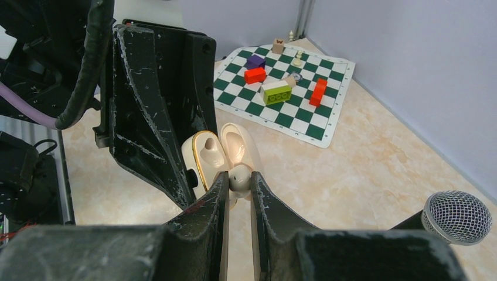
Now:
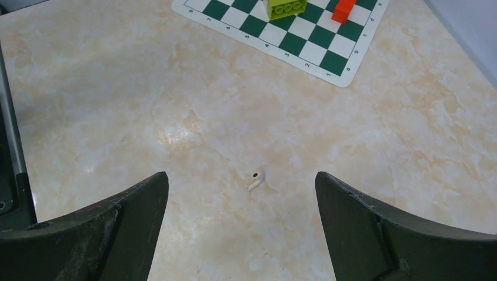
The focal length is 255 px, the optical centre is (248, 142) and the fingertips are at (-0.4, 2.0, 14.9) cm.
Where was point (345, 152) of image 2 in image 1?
[334, 193]
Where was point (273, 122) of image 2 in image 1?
[277, 174]
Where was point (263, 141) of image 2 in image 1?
[271, 188]
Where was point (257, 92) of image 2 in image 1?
[262, 153]
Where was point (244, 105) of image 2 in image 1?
[254, 162]
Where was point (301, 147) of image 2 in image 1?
[300, 191]
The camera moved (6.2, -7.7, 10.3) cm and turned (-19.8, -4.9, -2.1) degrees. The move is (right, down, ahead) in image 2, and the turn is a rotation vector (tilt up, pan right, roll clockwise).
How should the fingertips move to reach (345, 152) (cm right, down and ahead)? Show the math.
In image 1: (334, 193)
Lens distortion: small
With the camera's turn undone = (334, 193) rotated by (19.8, 4.9, 2.1) degrees = (358, 108)
Shift in y = 108 - 152 = -44 px
Pixels from centre = 108 - 142 = -34 px
Depth = (focal length * move down - pixels from centre * move ahead) / shift = (255 * (-7.7) - (-34) * 10.3) / (-44) = (-1963.5 - (-350.2)) / (-44) = -1613.3 / (-44) = 36.7 cm
Right of the camera = (x - centre x) * depth / focal length = (345 - 248) * 36.7 / 255 = 14.0 cm
Down from the camera = (y - centre y) * depth / focal length = (152 - 142) * 36.7 / 255 = 1.4 cm
From the fingertips = (right, down, depth) - fingertips = (14.0, 1.4, 36.7) - (-0.4, 2.0, 14.9) = (14.4, -0.6, 21.8) cm
If I closed now, would that point be between the fingertips? no
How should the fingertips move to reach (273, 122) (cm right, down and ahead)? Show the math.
In image 1: (277, 174)
Lens distortion: small
With the camera's turn undone = (277, 174) rotated by (19.8, 4.9, 2.1) degrees = (301, 86)
Shift in y = 86 - 122 = -36 px
Pixels from centre = 86 - 142 = -56 px
Depth = (focal length * move down - pixels from centre * move ahead) / shift = (255 * (-7.7) - (-56) * 10.3) / (-36) = (-1963.5 - (-576.8)) / (-36) = -1386.7 / (-36) = 38.5 cm
Right of the camera = (x - centre x) * depth / focal length = (273 - 248) * 38.5 / 255 = 3.8 cm
Down from the camera = (y - centre y) * depth / focal length = (122 - 142) * 38.5 / 255 = -3.0 cm
From the fingertips = (right, down, depth) - fingertips = (3.8, -3.0, 38.5) - (-0.4, 2.0, 14.9) = (4.2, -5.0, 23.6) cm
If I closed now, would that point be between the fingertips? no
